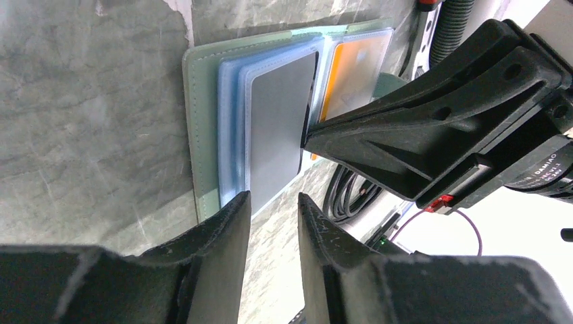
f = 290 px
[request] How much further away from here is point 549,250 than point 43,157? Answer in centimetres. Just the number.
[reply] 54.7
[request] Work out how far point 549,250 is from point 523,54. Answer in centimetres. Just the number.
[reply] 73.8
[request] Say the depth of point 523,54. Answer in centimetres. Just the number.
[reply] 12.8
